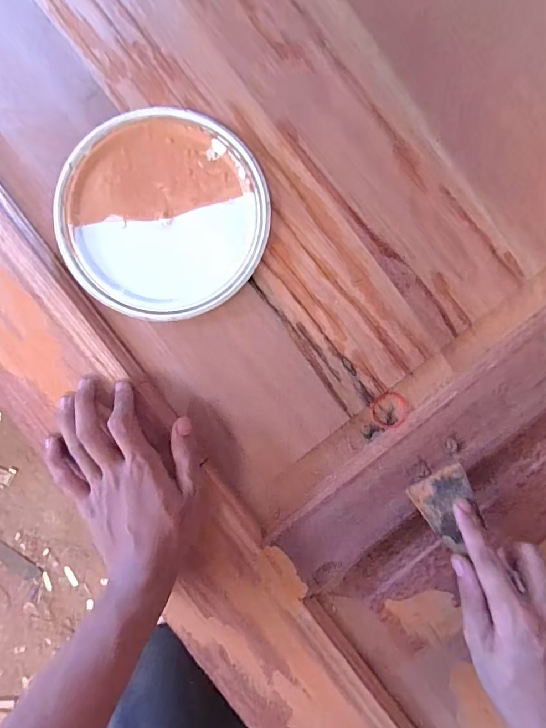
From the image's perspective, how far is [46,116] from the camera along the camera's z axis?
36.6 centimetres

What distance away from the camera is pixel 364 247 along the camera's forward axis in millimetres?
369

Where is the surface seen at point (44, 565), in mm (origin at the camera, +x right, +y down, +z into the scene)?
(-684, 603, 1236)

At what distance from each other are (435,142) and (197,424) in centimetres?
33.0

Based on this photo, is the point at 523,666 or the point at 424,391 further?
the point at 424,391

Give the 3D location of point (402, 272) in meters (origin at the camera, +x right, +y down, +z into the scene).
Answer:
(0.116, -0.082, 0.370)

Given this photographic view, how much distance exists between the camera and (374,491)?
359 millimetres

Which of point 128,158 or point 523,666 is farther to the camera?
point 128,158

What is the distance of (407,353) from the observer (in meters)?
0.369

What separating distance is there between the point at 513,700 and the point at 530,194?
399 millimetres

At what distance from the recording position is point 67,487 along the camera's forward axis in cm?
33.4

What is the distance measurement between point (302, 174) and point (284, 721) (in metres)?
0.480

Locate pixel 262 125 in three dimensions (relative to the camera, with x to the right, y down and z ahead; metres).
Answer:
(-0.010, -0.212, 0.366)

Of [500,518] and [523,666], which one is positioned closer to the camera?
[523,666]

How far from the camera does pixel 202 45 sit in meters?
0.369

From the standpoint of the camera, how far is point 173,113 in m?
0.357

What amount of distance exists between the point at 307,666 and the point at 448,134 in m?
0.487

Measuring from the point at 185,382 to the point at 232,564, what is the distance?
0.163 meters

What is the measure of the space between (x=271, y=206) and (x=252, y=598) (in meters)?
0.342

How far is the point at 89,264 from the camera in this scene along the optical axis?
0.356 metres

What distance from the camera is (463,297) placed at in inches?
14.56
